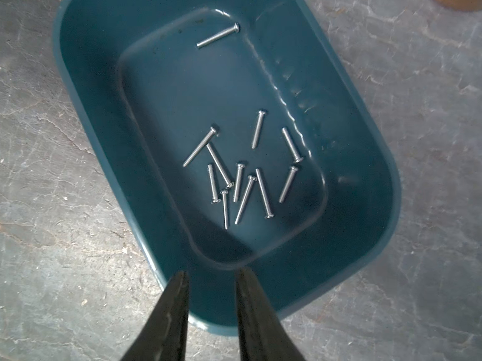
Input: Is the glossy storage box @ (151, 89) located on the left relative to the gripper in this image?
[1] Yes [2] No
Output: 1
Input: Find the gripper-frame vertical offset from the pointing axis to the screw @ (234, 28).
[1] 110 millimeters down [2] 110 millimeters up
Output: 2
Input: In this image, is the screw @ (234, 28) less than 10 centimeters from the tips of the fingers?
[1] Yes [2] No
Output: 2
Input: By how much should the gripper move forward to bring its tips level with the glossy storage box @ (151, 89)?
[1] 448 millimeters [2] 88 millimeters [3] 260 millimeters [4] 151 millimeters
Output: 4
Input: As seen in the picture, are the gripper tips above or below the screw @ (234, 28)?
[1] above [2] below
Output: 2
